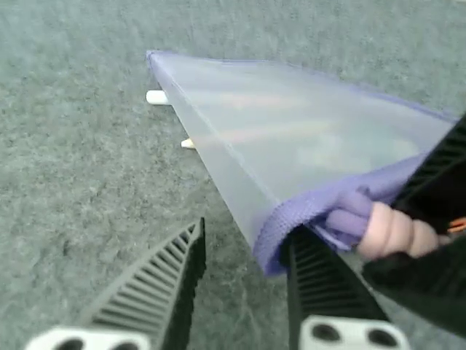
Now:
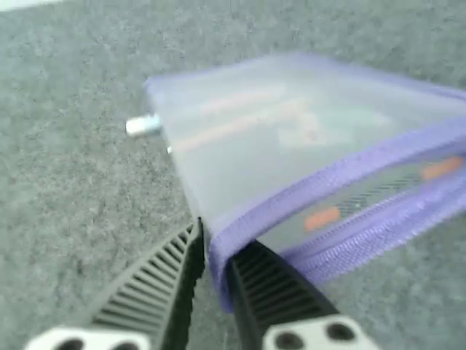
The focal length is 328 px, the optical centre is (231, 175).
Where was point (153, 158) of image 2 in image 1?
[164, 149]
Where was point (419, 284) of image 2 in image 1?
[421, 329]
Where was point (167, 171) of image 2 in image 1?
[176, 165]
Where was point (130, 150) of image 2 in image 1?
[142, 136]
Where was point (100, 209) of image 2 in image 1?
[99, 190]
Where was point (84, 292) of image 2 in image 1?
[66, 275]
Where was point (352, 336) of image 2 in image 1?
on the gripper
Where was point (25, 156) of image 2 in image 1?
[29, 120]
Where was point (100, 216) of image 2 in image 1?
[99, 197]
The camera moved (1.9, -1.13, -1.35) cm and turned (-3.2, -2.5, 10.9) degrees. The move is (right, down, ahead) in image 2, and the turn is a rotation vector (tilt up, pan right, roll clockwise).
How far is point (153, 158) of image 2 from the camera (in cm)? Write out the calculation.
In image 1: (164, 149)
Lens distortion: small
Without the rotation = (164, 149) rotated by (3.2, 2.5, -10.9) degrees = (173, 143)
Disparity in x = 173 - 153 = 20 px
Pixels from centre = 173 - 231 = -58 px
Depth = (focal length × move right - pixels from centre × move ahead) / disparity = (328 × 1.9 - (-58) × (-1.35)) / 20 = (623.2 - 78.3) / 20 = 544.9 / 20 = 27.2 cm
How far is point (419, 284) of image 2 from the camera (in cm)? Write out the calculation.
In image 1: (421, 329)
Lens distortion: small
Without the rotation = (421, 329) rotated by (3.2, 2.5, -10.9) degrees = (461, 271)
Disparity in x = 461 - 419 = 42 px
Pixels from centre = 461 - 231 = 230 px
Depth = (focal length × move right - pixels from centre × move ahead) / disparity = (328 × 1.9 - 230 × (-1.35)) / 42 = (623.2 - (-310.5)) / 42 = 933.7 / 42 = 22.2 cm
